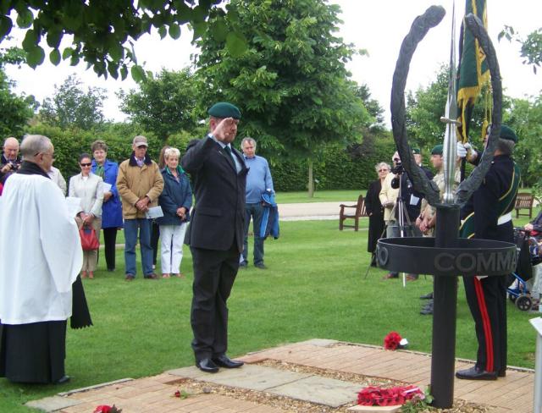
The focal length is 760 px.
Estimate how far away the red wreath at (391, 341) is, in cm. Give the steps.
Opposite edges: (392, 331), (392, 350)
Real size: about 18.9 cm
Size in the image = 350 - 331 = 19 px
Distance = focal length * real size / size in the image = 760 * 18.9 / 19 = 756.0 cm
